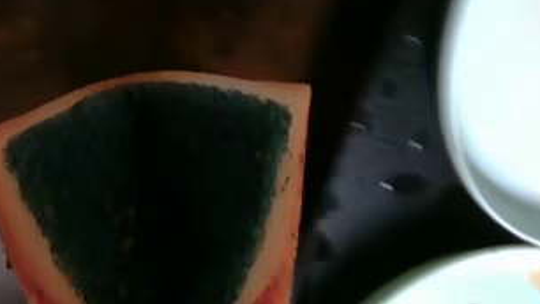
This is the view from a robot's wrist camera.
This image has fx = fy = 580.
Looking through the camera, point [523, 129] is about 25.0 centimeters away.
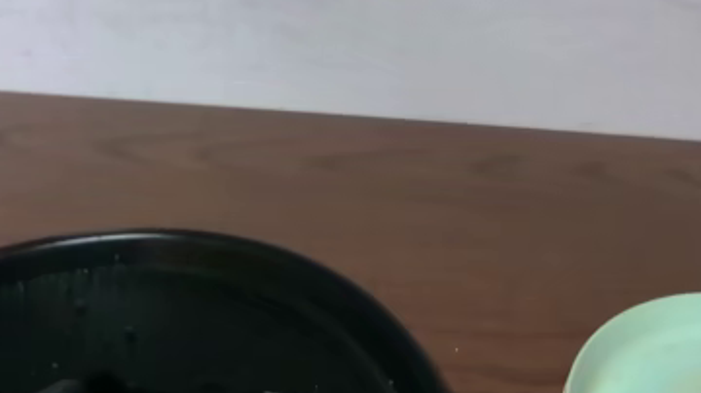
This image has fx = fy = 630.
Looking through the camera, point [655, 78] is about 55.8 centimeters away.
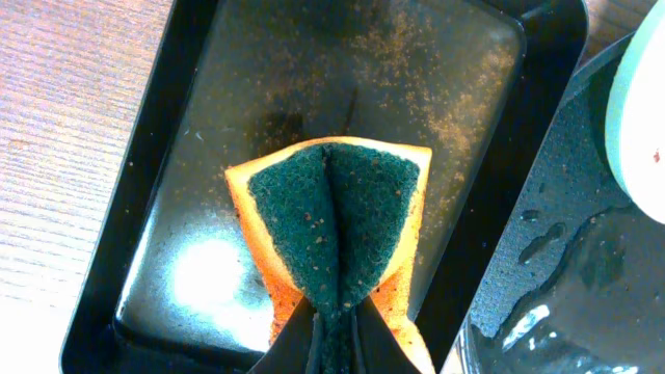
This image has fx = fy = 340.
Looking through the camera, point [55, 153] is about 17.2 centimeters away.
